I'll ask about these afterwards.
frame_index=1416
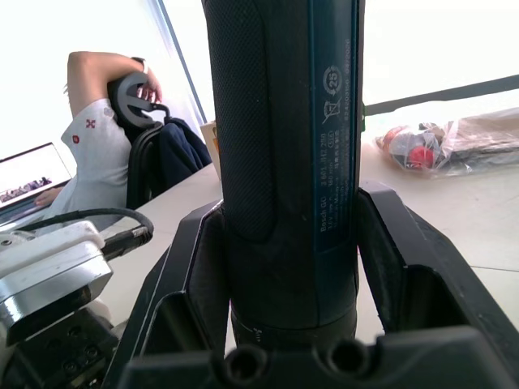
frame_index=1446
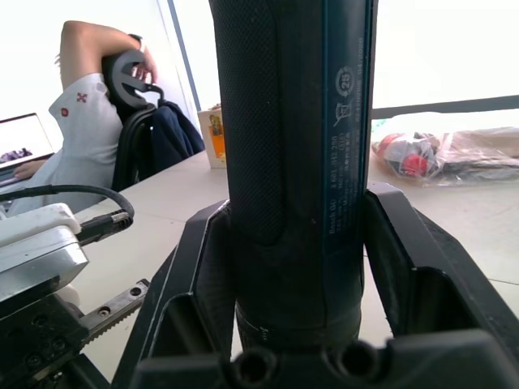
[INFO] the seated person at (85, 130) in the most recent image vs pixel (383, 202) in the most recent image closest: Pixel (383, 202) in the most recent image
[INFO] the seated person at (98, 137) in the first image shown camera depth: 83.3 centimeters
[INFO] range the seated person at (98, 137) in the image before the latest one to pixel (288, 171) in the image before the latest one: 89.2 centimeters
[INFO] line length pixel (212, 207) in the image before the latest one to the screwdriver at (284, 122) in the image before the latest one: 3.3 centimeters
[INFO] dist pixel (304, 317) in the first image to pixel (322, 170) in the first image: 3.8 centimeters
